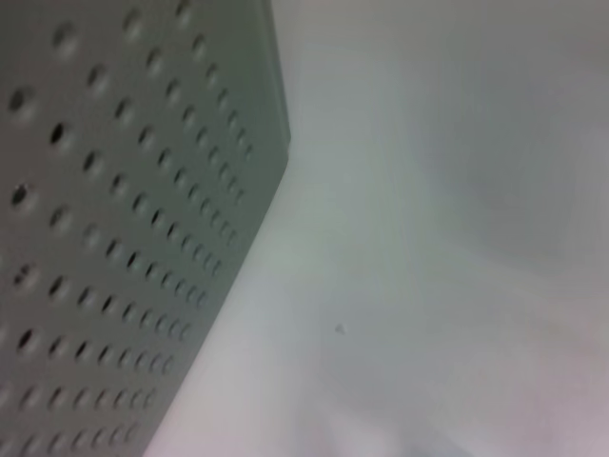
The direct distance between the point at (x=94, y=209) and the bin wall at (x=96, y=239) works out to 0.007 m.
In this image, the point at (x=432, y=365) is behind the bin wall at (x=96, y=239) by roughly 0.098 m.
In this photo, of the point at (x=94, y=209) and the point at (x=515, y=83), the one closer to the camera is the point at (x=94, y=209).
